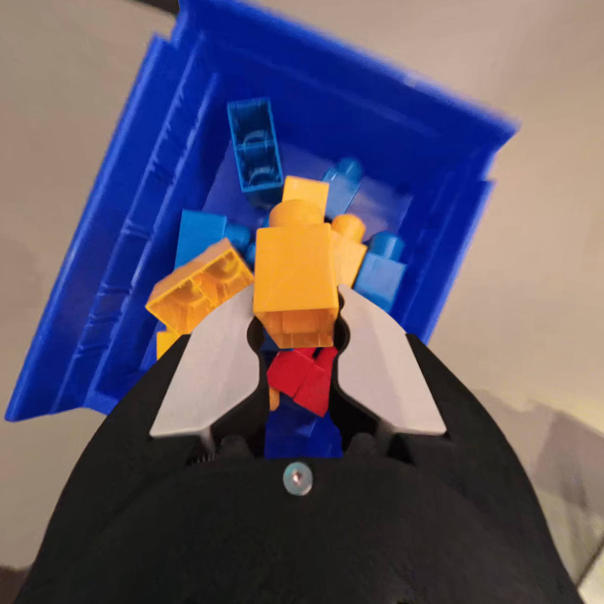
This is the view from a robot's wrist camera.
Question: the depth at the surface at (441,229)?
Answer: 175 mm

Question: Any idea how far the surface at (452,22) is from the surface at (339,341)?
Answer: 343 mm

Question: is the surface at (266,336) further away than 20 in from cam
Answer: No

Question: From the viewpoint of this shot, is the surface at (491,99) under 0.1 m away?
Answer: No

